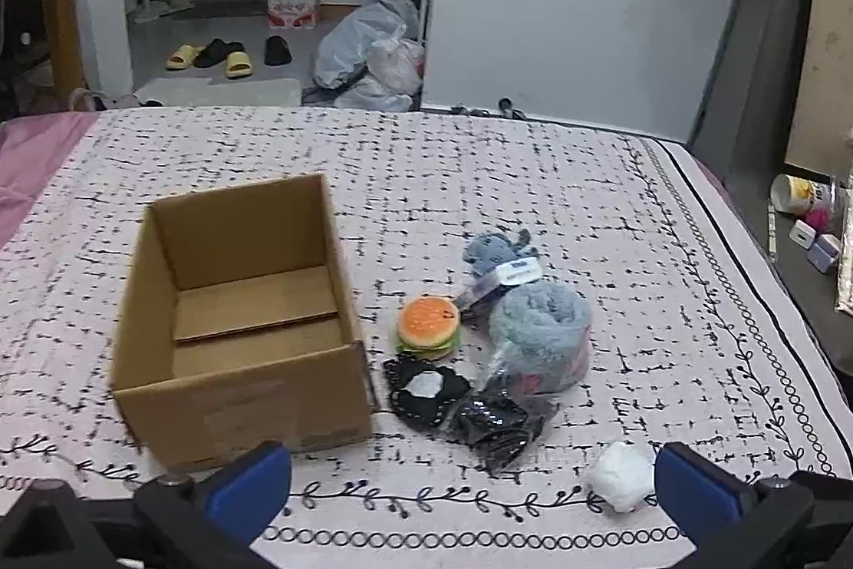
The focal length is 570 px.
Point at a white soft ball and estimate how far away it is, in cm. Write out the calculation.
Location: (620, 477)
Opposite edges: (596, 502), (643, 455)
Size in the image = √((643 − 596)² + (502 − 455)²) = 66 px
Actual size ≈ 4.5 cm
Distance from the camera = focal length × actual size ÷ size in the image = 570 × 4.5 ÷ 66 = 38.9 cm
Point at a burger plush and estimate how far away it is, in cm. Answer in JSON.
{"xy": [429, 324], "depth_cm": 44.0}
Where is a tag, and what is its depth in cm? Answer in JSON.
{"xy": [518, 270], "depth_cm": 45.5}
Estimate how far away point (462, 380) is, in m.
0.411
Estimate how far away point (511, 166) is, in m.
0.709
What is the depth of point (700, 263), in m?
0.606
